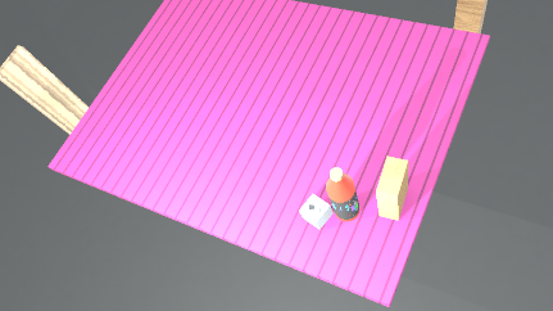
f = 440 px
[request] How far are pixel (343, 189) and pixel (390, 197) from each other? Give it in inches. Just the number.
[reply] 4.5
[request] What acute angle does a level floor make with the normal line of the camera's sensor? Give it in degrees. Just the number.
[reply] 57
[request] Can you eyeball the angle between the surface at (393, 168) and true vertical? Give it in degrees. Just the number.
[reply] 90
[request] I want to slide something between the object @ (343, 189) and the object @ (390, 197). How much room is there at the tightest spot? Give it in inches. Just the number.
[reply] 2.1
